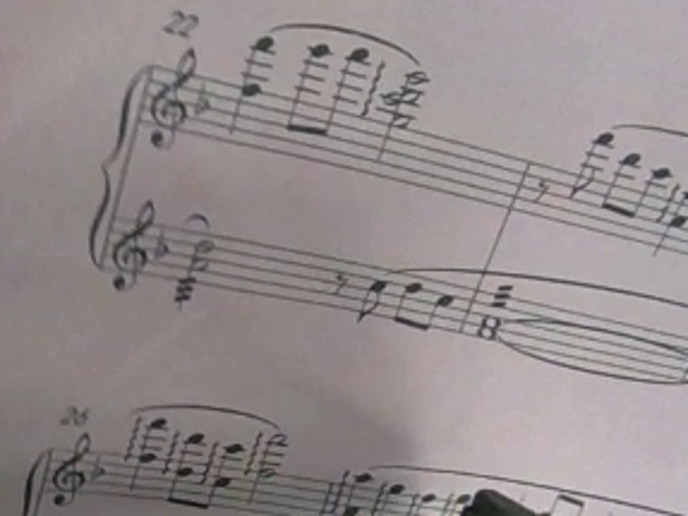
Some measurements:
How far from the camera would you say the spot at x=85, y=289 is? 13.9 centimeters
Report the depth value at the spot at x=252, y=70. 13.7 centimeters
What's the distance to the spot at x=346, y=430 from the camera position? 15.8 centimeters
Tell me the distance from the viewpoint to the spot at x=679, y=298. 16.8 centimeters
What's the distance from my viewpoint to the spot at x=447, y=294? 15.6 centimeters
